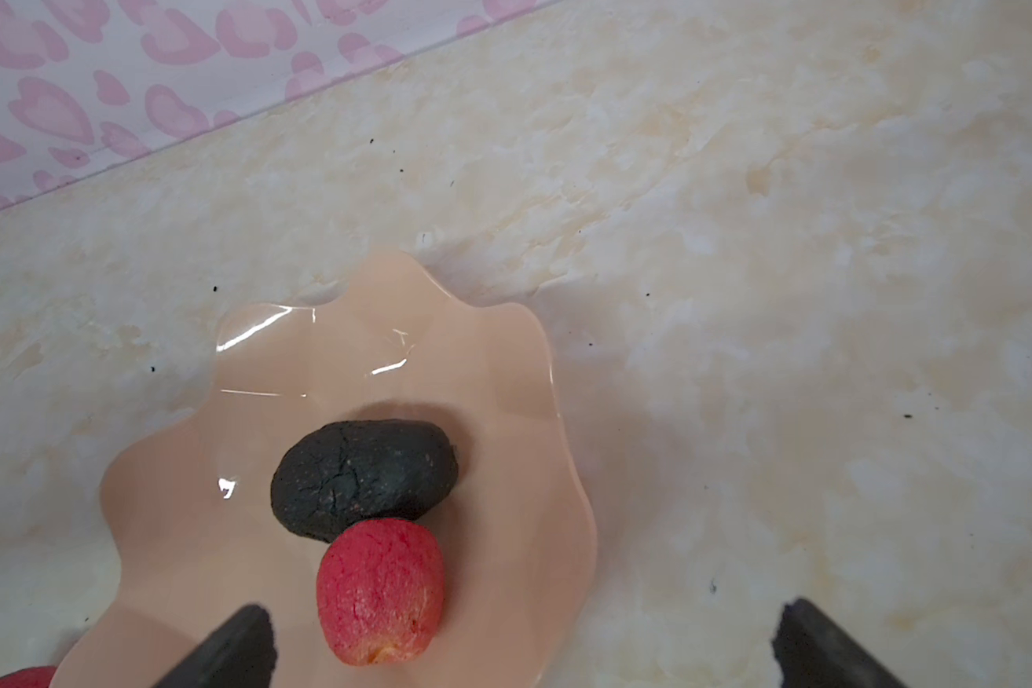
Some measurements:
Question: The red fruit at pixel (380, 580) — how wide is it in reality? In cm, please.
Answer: ~5 cm

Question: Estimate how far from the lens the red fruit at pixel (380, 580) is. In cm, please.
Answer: ~21 cm

